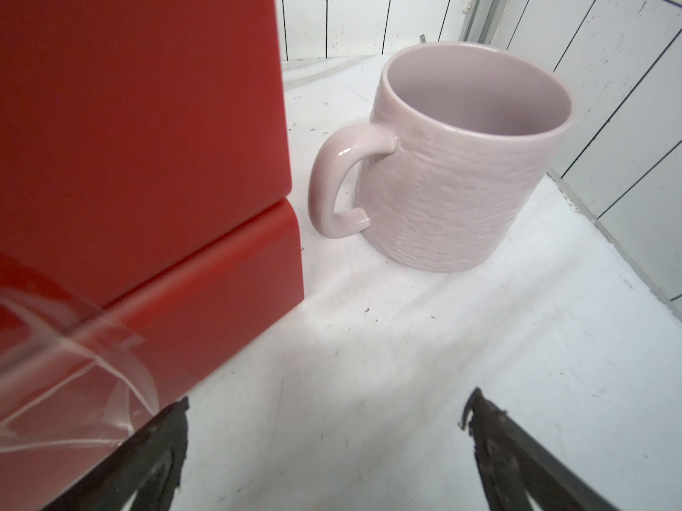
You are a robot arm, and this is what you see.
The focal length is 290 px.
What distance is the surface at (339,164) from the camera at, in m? About 0.150 metres
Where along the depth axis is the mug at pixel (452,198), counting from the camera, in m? About 0.154 metres
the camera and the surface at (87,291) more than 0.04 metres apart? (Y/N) Y
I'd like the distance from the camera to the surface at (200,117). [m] About 0.075 metres
